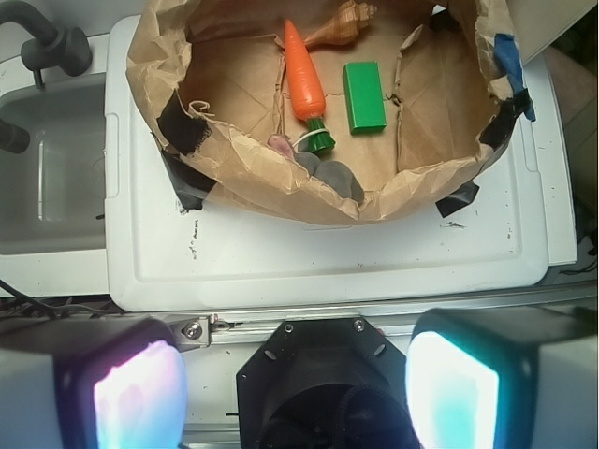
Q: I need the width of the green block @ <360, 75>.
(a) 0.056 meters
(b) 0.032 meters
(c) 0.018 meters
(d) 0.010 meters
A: (b) 0.032 meters
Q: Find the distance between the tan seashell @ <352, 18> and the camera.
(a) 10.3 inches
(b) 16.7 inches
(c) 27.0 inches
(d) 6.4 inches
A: (a) 10.3 inches
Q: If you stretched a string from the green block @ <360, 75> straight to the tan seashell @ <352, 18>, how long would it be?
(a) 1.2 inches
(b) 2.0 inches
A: (b) 2.0 inches
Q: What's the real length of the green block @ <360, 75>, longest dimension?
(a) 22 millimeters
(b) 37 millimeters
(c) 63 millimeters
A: (c) 63 millimeters
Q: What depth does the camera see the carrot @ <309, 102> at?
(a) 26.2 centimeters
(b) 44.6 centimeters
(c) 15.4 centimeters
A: (a) 26.2 centimeters
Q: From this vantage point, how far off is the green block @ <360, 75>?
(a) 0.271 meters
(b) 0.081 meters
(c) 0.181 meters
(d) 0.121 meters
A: (a) 0.271 meters
